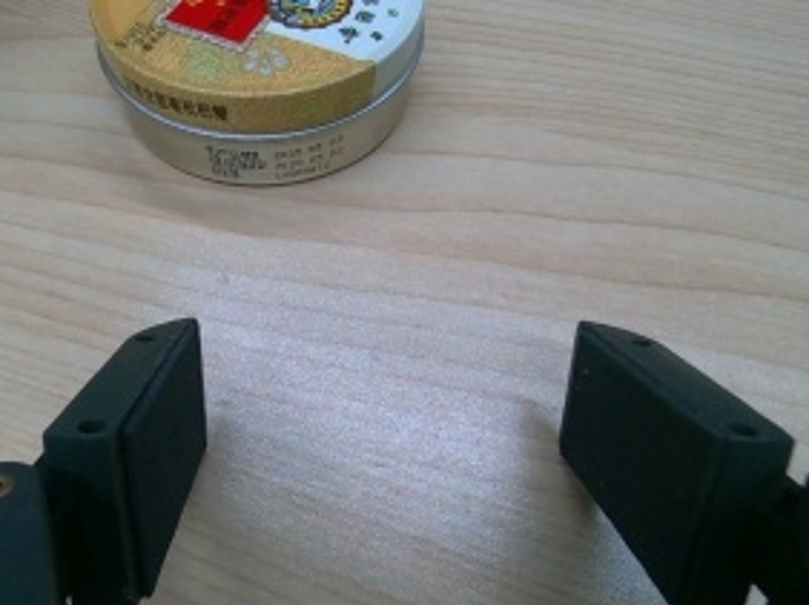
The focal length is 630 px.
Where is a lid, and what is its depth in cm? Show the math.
Position in the image: (239, 64)
Edge pixels: (110, 65), (408, 65)
Span in the image = 408 − 110 = 298 px
Actual span ≈ 5.9 cm
Depth = focal length × actual span ÷ span in the image = 630 × 5.9 ÷ 298 = 12.5 cm
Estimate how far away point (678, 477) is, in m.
0.069
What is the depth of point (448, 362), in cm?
11.5
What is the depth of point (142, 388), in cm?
7.1
